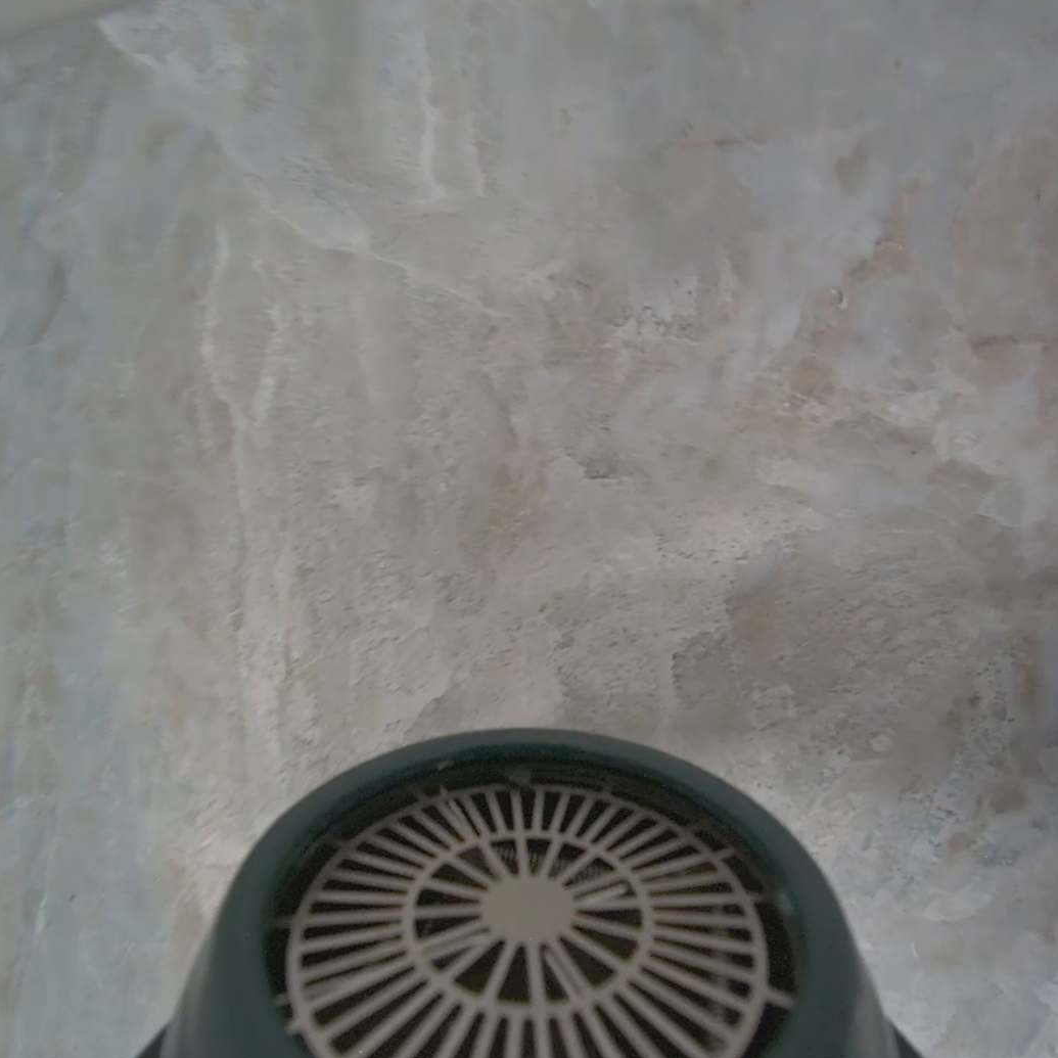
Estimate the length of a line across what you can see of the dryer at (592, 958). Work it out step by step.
True span ≈ 6.6 cm
Edges: (196, 958), (861, 958)
Apparent span = 861 − 196 = 665 px
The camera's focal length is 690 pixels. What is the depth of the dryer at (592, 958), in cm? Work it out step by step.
Depth = focal length × true span / apparent span = 690 × 6.6 / 665 = 6.8 cm
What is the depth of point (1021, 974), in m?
0.181
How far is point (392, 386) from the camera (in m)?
0.224
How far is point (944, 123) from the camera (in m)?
0.202
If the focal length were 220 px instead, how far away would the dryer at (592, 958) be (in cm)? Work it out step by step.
Depth = focal length × true span / apparent span = 220 × 6.6 / 665 = 2.2 cm
